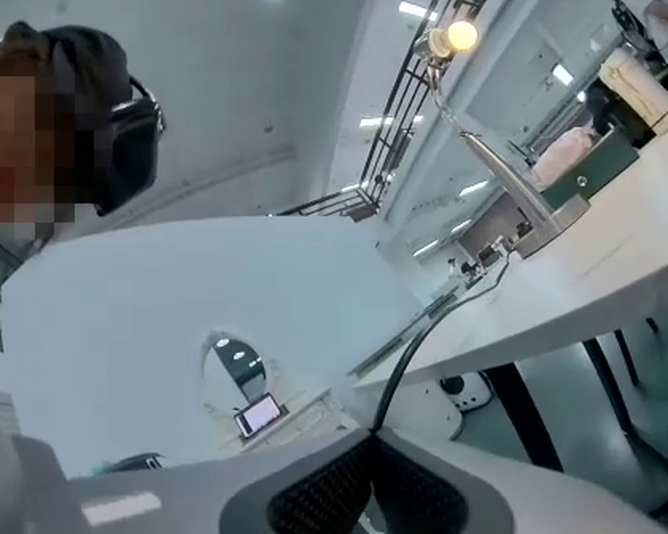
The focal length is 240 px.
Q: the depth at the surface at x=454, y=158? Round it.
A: 144in
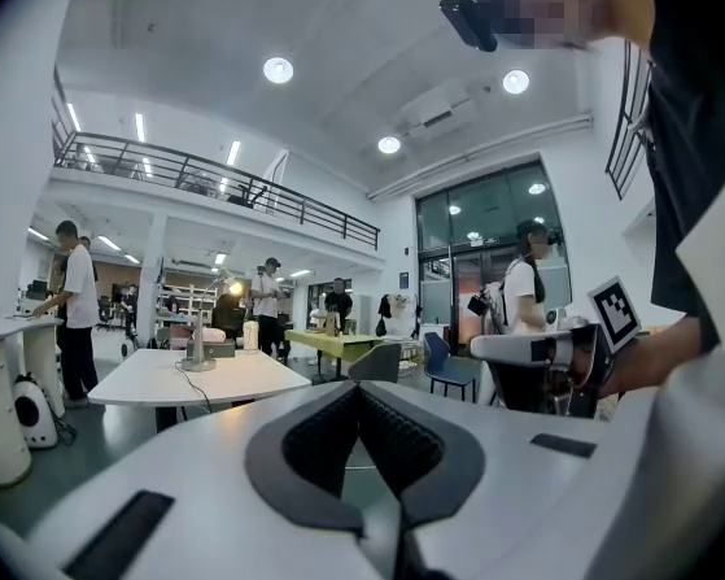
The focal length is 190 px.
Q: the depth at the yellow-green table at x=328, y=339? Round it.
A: 76in
